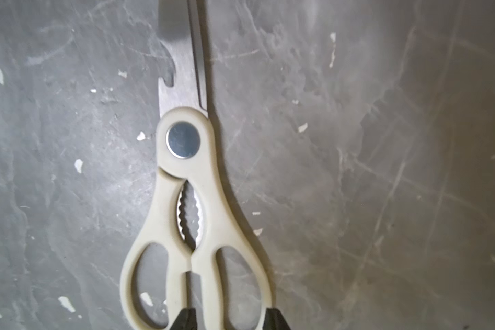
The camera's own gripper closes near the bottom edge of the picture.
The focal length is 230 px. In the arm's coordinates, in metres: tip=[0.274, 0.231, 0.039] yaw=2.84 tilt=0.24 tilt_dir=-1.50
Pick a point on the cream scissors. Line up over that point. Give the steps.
Cream scissors: at (185, 131)
Going straight down, the gripper lands at: (232, 268)
Gap right in the image ≈ -0.023 m
Gap up in the image ≈ 0.070 m
Image right, in the arm's axes = (cos(yaw), sin(yaw)) = (cos(2.84), sin(2.84)) = (-0.955, 0.297)
Image up, in the arm's axes = (-sin(yaw), cos(yaw)) = (-0.297, -0.955)
Move = gap right × image right + gap up × image up = -0.023 × (-0.955, 0.297) + 0.070 × (-0.297, -0.955) = (0.001, -0.074) m
Target = tip + move = (0.274, 0.231) + (0.001, -0.074) = (0.275, 0.157) m
Length of the move = √(0.001² + (-0.074)²) = 0.074 m
Lined up before moving (within 0.02 m)? 0.074 ≥ 0.02, so no
